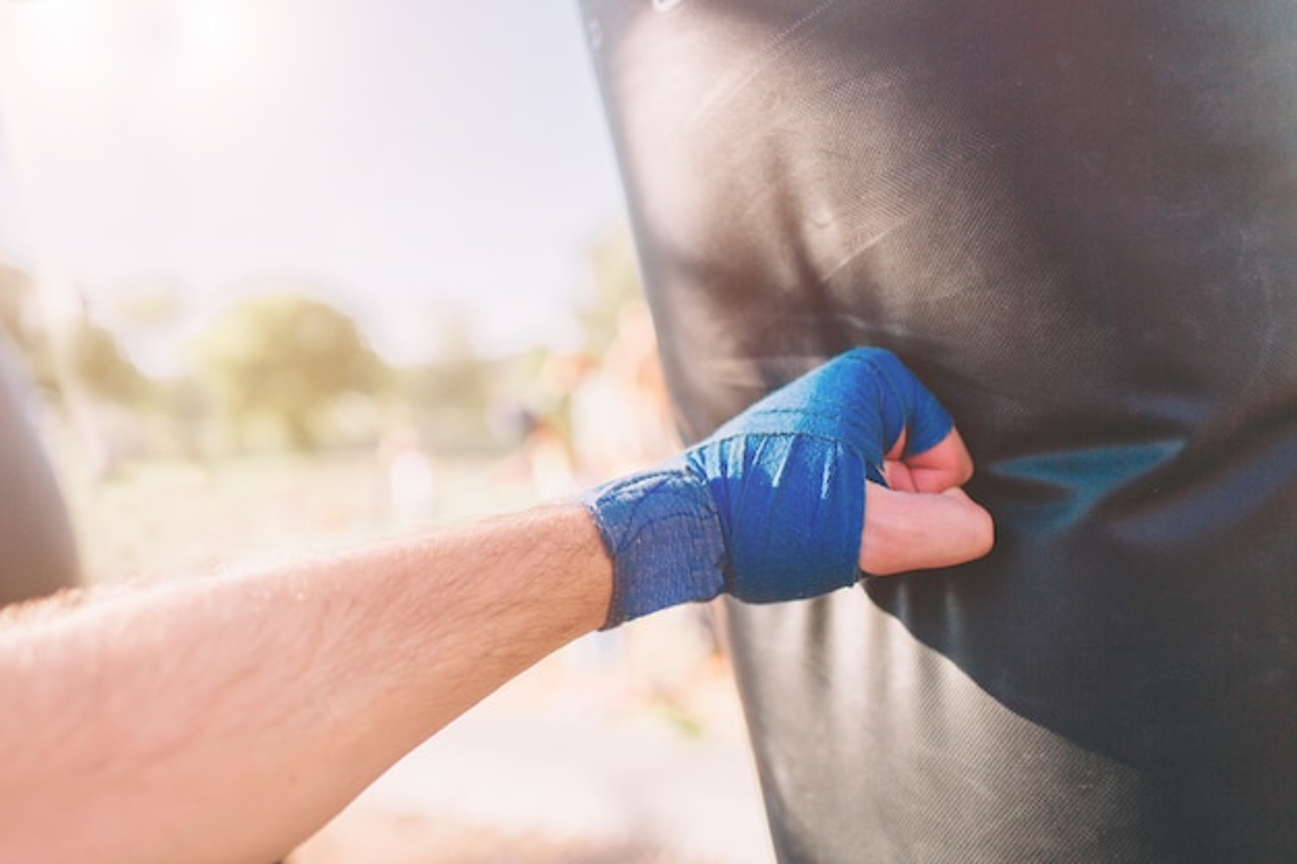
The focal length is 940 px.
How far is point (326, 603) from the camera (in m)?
0.331
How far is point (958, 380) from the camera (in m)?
0.428
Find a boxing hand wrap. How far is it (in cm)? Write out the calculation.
Pixel: (765, 494)
Opposite edges: (603, 626), (927, 390)
Size in pixels = √((927 - 603)² + (626 - 390)²) = 401 px
Actual size ≈ 17.0 cm
Depth = focal length × actual size / size in pixels = 940 × 17.0 / 401 = 39.9 cm
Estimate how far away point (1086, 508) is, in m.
0.392
